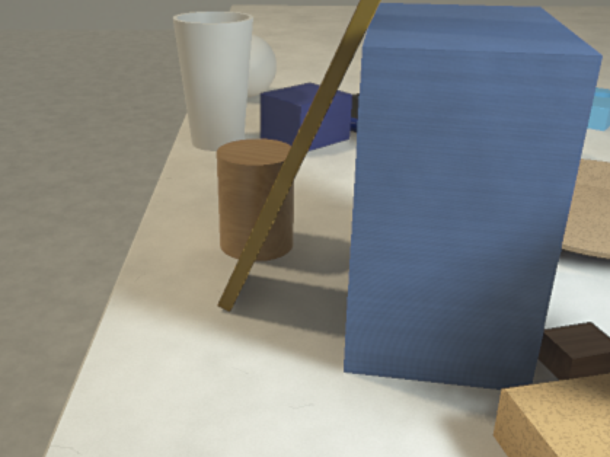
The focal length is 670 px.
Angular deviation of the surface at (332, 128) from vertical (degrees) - 0°
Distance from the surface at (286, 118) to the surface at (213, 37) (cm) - 9.1 centimeters
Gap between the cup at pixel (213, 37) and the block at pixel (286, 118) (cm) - 1.2 centimeters
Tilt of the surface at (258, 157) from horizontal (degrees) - 1°
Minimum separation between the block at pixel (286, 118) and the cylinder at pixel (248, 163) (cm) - 14.4 centimeters
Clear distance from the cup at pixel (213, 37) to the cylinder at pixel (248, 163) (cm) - 14.6 centimeters
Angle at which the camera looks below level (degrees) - 26°
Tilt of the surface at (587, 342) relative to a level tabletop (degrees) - 0°
